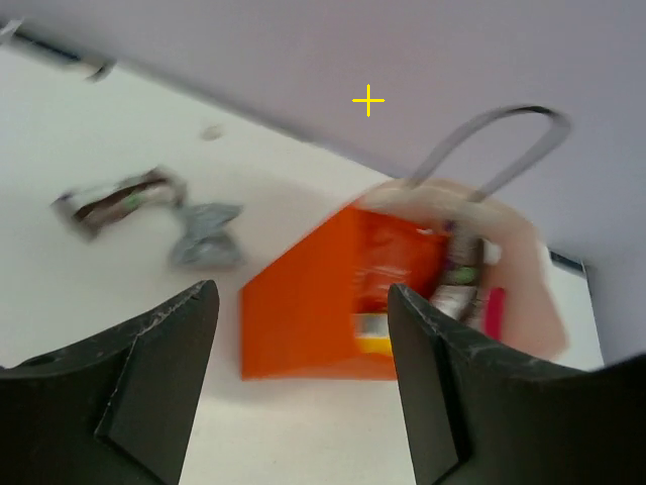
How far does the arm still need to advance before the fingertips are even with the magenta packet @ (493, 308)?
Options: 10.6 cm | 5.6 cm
10.6 cm
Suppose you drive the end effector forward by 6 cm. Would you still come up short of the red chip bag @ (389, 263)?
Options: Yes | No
Yes
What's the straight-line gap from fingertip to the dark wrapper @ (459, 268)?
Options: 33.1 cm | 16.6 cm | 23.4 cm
23.4 cm
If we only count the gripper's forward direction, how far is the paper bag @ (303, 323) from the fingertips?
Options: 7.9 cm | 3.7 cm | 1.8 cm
7.9 cm
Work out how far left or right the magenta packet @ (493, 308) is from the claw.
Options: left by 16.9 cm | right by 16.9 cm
right by 16.9 cm
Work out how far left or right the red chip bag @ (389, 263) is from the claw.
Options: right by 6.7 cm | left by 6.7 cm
right by 6.7 cm
